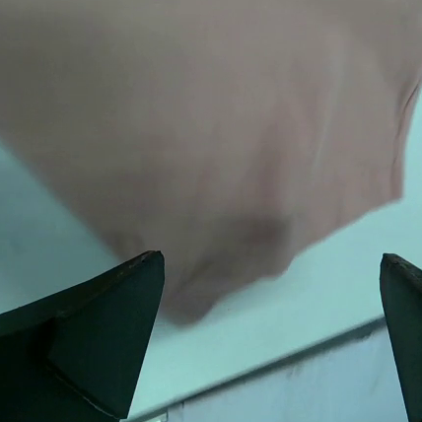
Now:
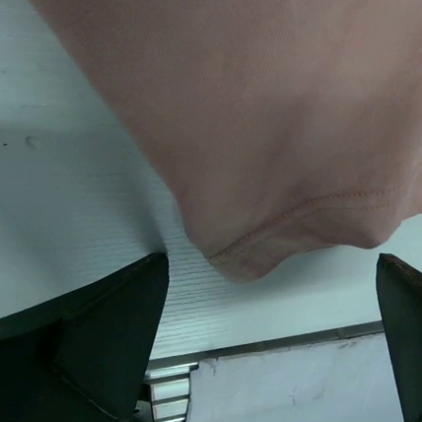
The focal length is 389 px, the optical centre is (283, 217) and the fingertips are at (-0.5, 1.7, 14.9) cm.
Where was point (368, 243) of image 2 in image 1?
[274, 275]
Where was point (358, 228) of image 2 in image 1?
[264, 264]
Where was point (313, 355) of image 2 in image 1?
[266, 386]
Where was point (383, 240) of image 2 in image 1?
[283, 273]
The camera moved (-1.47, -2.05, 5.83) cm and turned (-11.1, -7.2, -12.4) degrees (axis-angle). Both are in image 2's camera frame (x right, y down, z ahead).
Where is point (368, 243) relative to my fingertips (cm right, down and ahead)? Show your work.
Same point in image 1: (274, 275)
Lens distortion: small
Without the rotation = (274, 275) rotated by (11.1, 7.2, 12.4) degrees = (319, 202)
Parallax in x = 319 - 368 = -49 px
Pixels from centre = 319 - 283 = 36 px
Depth = (focal length * move right - pixels from centre * move ahead) / parallax = (389 * (-1.47) - 36 * 5.83) / (-49) = (-571.83 - 209.88) / (-49) = -781.71 / (-49) = 16.0 cm
Right of the camera = (x - centre x) * depth / focal length = (368 - 283) * 16.0 / 389 = 3.5 cm
Down from the camera = (y - centre y) * depth / focal length = (243 - 217) * 16.0 / 389 = 1.1 cm
Offset = (right, down, depth) - fingertips = (3.5, 1.1, 16.0) - (-0.5, 1.7, 14.9) = (4.0, -0.6, 1.1) cm
Between the fingers? maybe
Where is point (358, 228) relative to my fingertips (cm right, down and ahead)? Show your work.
Same point in image 1: (264, 264)
Lens distortion: small
Without the rotation = (264, 264) rotated by (11.1, 7.2, 12.4) degrees = (311, 189)
Parallax in x = 311 - 358 = -47 px
Pixels from centre = 311 - 283 = 28 px
Depth = (focal length * move right - pixels from centre * move ahead) / parallax = (389 * (-1.47) - 28 * 5.83) / (-47) = (-571.83 - 163.24) / (-47) = -735.07 / (-47) = 15.6 cm
Right of the camera = (x - centre x) * depth / focal length = (358 - 283) * 15.6 / 389 = 3.0 cm
Down from the camera = (y - centre y) * depth / focal length = (228 - 217) * 15.6 / 389 = 0.4 cm
Offset = (right, down, depth) - fingertips = (3.0, 0.4, 15.6) - (-0.5, 1.7, 14.9) = (3.5, -1.3, 0.7) cm
Between the fingers? maybe
